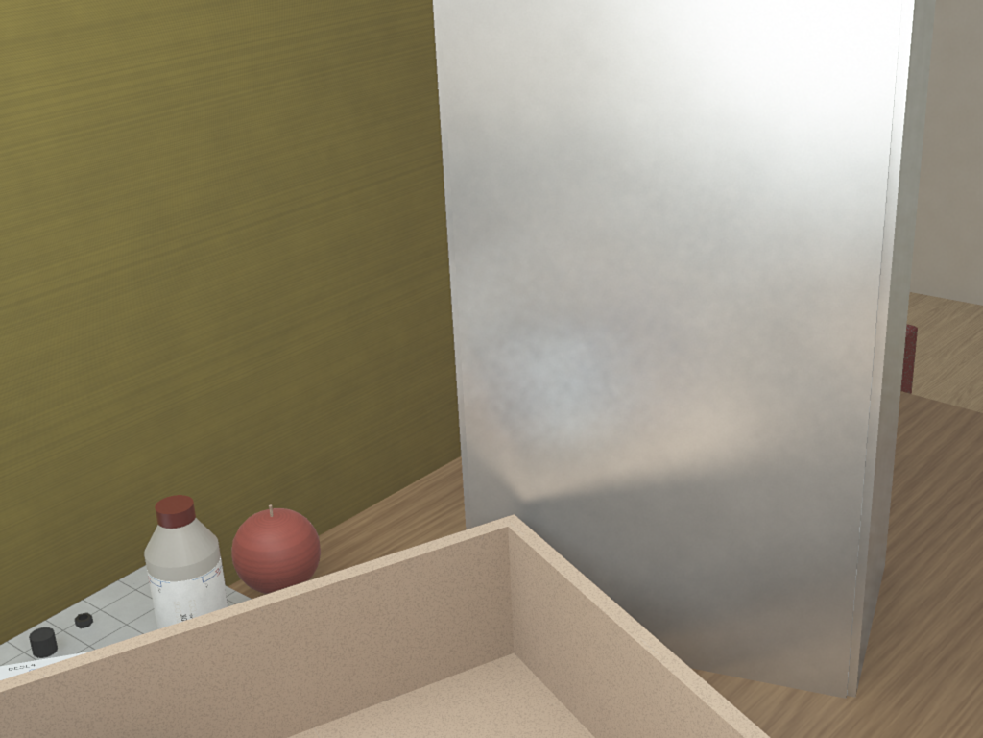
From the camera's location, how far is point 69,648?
1088 millimetres

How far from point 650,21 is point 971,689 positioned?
1.802 ft

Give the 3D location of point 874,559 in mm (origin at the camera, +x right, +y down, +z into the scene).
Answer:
(291, 145, 1004)

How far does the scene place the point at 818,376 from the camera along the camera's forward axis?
891 millimetres

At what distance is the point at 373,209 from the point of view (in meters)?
1.674

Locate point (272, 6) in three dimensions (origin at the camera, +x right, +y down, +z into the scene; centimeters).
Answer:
(-24.6, -40.6, 147.8)

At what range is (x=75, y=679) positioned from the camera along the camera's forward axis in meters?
0.869

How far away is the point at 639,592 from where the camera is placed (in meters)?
1.017

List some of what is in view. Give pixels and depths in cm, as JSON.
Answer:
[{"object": "cap", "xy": [43, 642], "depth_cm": 107.2}]

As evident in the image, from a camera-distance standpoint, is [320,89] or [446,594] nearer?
[446,594]

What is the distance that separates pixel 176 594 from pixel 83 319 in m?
0.462

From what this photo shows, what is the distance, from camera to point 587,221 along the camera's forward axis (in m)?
0.908

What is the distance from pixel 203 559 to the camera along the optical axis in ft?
3.392

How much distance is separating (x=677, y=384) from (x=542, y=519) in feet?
0.544

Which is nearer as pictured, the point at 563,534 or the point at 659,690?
the point at 659,690

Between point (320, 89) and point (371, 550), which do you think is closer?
point (371, 550)

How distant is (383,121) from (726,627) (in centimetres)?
88.0

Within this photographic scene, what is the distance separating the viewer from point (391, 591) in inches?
38.19
